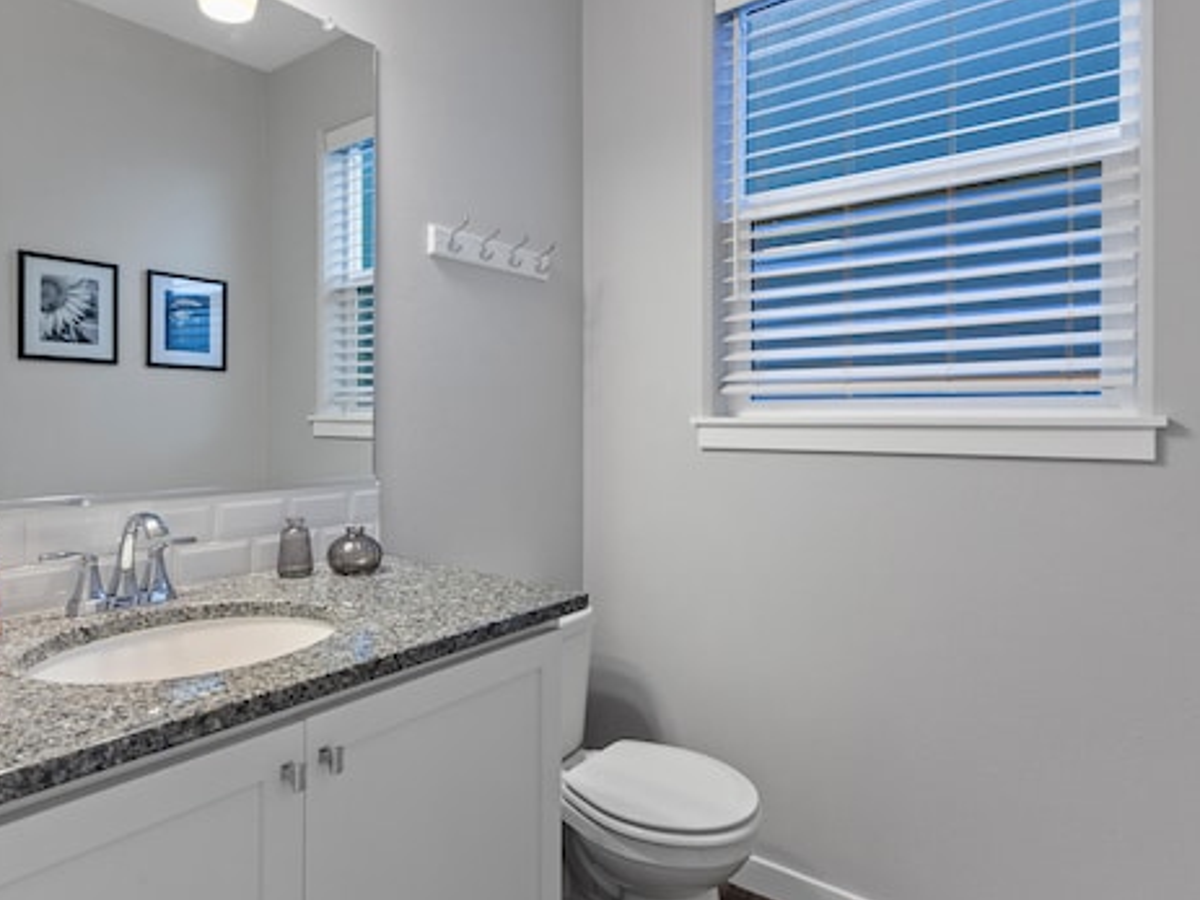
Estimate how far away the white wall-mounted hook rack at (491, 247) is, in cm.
193.1
